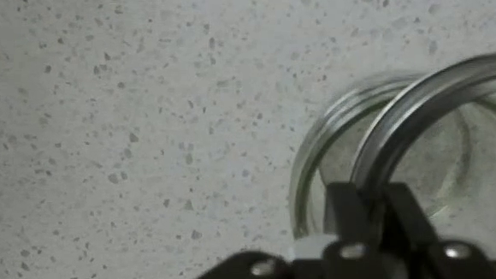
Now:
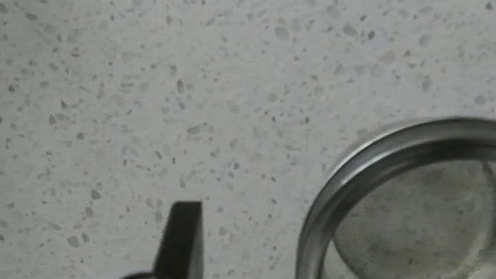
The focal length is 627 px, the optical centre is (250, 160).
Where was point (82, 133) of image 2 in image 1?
[123, 82]
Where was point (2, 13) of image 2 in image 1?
out of view
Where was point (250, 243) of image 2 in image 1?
[269, 184]
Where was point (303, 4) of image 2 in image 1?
out of view
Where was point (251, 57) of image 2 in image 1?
[277, 19]
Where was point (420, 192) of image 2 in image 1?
[421, 145]
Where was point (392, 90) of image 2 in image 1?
[401, 53]
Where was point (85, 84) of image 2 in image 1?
[126, 38]
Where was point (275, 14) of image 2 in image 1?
out of view
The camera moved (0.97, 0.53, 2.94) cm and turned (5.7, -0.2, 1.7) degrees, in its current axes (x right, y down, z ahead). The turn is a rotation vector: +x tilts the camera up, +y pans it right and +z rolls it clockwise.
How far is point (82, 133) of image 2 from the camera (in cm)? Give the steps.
Match in image 1: (123, 82)
Lens distortion: small
With the camera's turn undone = (123, 82) rotated by (-5.7, 0.2, -1.7) degrees = (125, 149)
Parallax in x = 125 - 82 = 43 px
Pixels from centre = 125 - 250 = -125 px
Depth = (focal length * move right - pixels from centre * move ahead) / parallax = (627 * 0.97 - (-125) * 2.94) / 43 = (608.19 - (-367.5)) / 43 = 975.69 / 43 = 22.7 cm
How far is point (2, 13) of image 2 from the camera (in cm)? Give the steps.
Match in image 1: out of view, so can't triangulate
Estimated depth ≈ 22.3 cm
